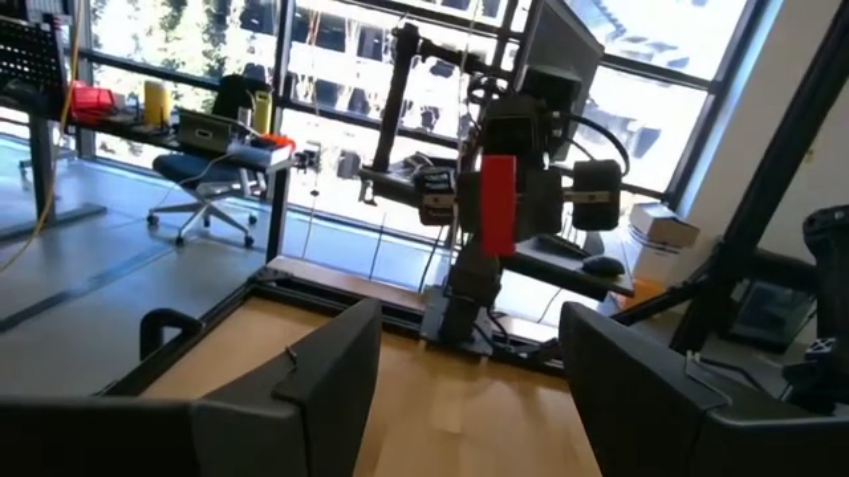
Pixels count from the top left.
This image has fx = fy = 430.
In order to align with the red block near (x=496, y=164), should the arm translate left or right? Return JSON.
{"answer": "right"}
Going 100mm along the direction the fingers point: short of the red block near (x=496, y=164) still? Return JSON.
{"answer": true}
